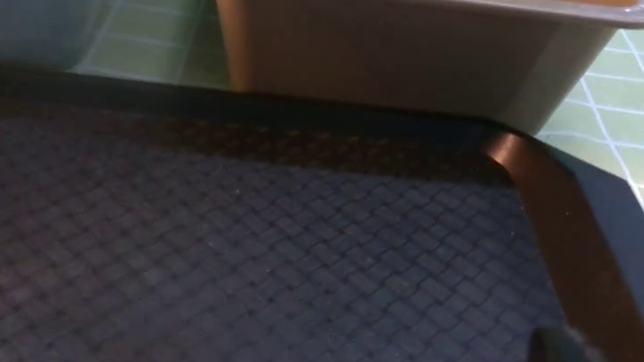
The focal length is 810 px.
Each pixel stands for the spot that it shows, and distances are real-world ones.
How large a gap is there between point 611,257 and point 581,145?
139 millimetres

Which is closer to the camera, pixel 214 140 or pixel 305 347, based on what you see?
pixel 305 347

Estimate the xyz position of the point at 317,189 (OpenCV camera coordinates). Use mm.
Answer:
(-2, 4, 356)

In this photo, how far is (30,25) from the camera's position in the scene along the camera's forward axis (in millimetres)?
389

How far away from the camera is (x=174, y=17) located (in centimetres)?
47.5

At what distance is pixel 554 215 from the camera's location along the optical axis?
1.115ft

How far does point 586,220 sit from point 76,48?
261mm

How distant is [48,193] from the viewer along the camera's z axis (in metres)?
0.335

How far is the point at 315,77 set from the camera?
381 mm

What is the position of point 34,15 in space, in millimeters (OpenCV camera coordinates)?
(-133, -77, 384)

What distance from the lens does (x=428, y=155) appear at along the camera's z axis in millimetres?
385

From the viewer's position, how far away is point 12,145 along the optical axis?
0.358 metres

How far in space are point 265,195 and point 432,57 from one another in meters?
0.098

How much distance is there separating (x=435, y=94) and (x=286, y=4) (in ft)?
0.284

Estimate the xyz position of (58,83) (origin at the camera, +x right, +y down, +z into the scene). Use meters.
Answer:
(-0.122, -0.045, 0.382)

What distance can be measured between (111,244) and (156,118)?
0.089 metres

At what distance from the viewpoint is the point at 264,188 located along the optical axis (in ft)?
1.157

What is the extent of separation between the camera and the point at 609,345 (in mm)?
278

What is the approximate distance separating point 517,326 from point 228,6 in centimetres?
17.8
